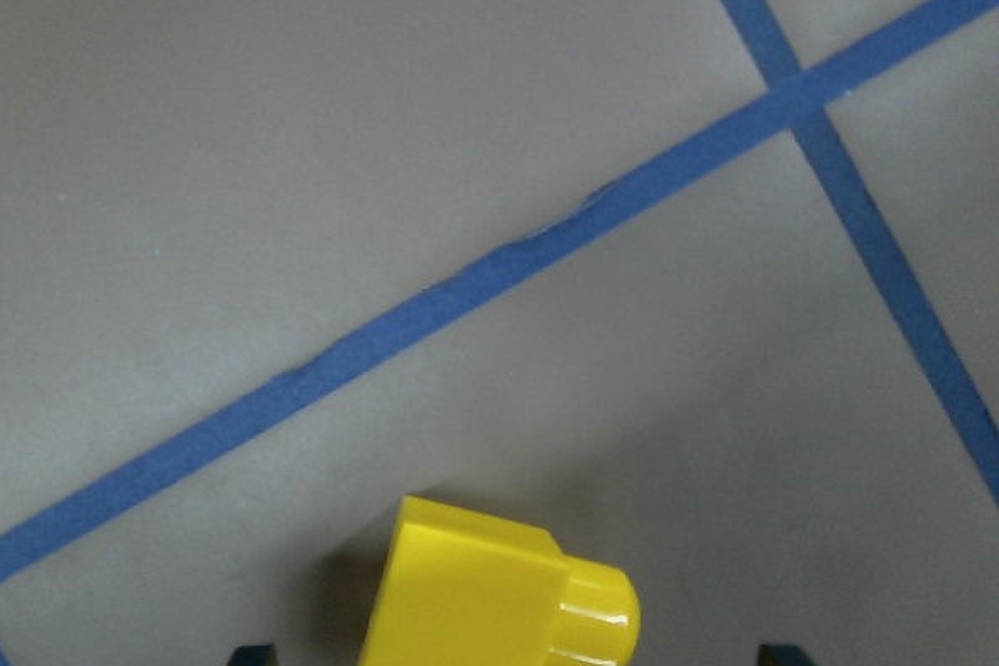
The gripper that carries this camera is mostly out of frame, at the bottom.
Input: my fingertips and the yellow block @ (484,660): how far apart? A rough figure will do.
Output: roughly 0.01 meters
